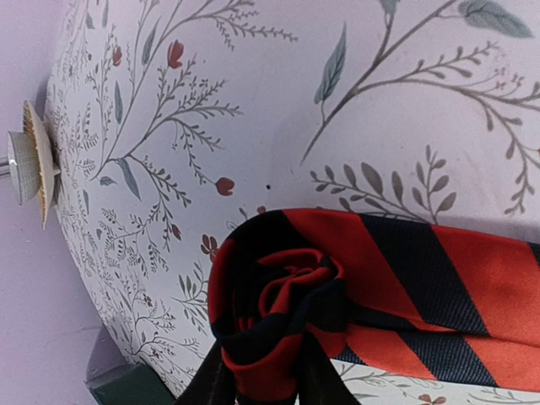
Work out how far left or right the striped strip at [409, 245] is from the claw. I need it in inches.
right: 1.7
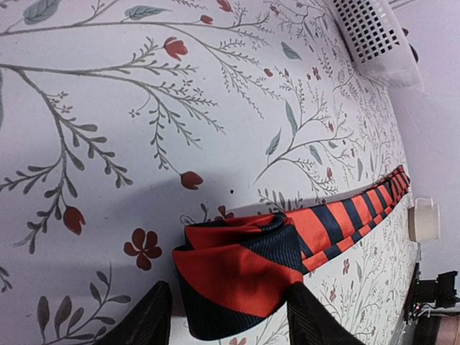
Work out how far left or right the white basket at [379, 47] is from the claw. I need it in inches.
right: 9.3
